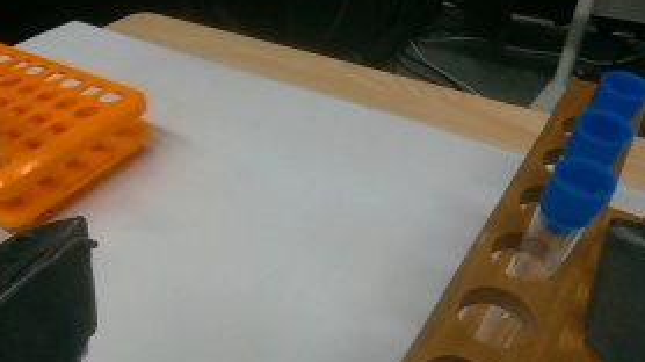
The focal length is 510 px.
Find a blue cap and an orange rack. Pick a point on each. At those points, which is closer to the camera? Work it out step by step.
Blue cap: pixel (578, 189), depth ≈ 13.9 cm
Orange rack: pixel (70, 128), depth ≈ 32.4 cm
Compare the depths: 13.9 < 32.4
Closer: blue cap
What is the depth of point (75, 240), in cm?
7.8
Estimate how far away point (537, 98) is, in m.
1.51
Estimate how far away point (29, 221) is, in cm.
31.1
